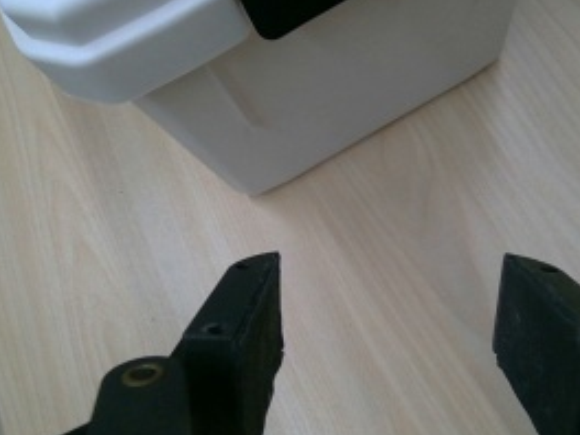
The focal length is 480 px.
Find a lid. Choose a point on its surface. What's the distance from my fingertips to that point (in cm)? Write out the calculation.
Where the fingertips would meet: at (380, 280), depth: about 11.2 cm
Lid: at (115, 40), depth: about 11.8 cm
Forward = object depth - fingertip depth = 11.8 - 11.2 = 0.6 cm
Right of the fingertips: about -6.5 cm
Down from the fingertips: about -5.9 cm
Straight-line distance = sqrt(forward^2 + right^2 + down^2) = sqrt(0.6^2 + (-6.5)^2 + (-5.9)^2) = 8.8 cm
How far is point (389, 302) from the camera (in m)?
0.228
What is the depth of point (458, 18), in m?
0.192
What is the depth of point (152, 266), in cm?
25.1
